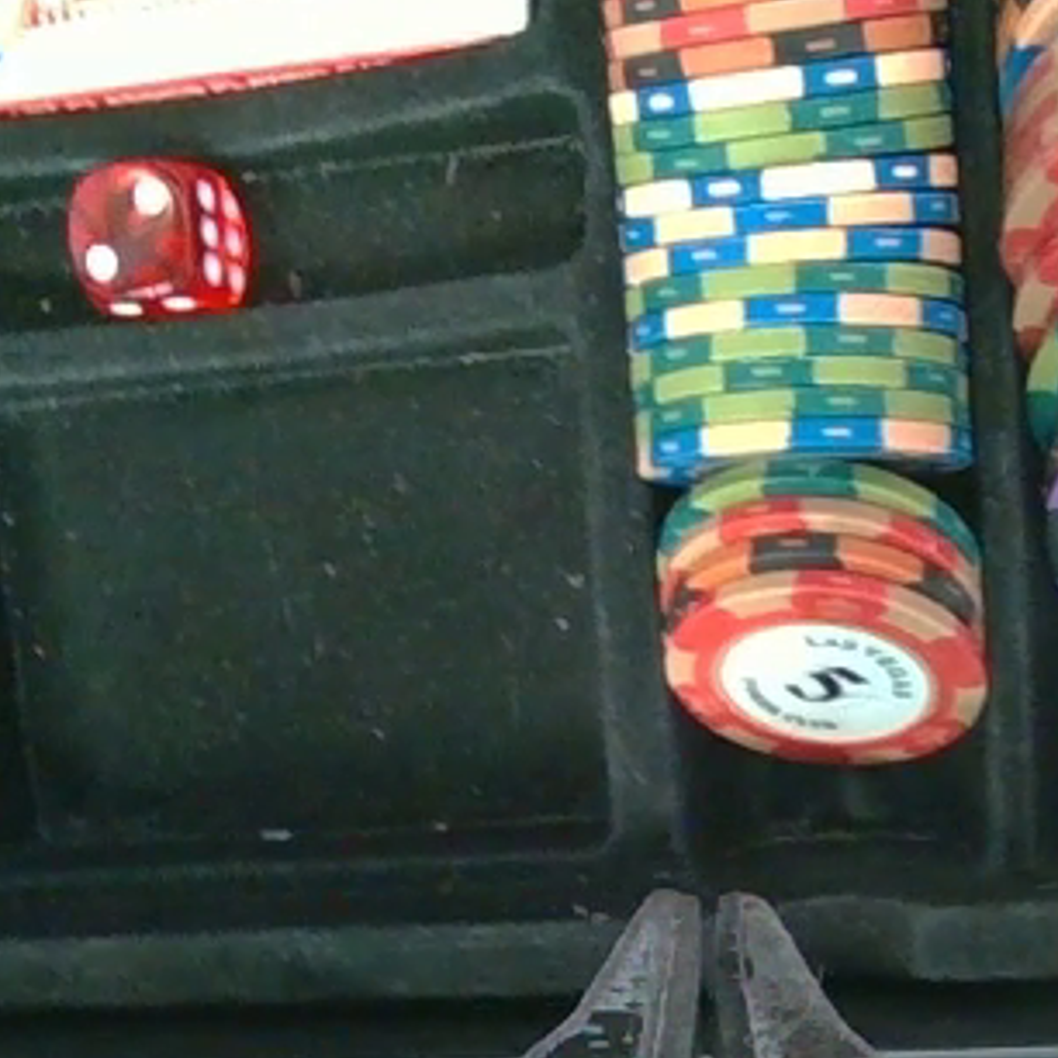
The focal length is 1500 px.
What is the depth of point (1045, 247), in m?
0.158
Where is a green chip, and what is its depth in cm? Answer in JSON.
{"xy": [928, 129], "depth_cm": 15.8}
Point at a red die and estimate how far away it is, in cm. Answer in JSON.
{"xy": [153, 212], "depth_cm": 18.8}
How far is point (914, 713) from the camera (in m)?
0.172
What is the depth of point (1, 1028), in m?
0.194
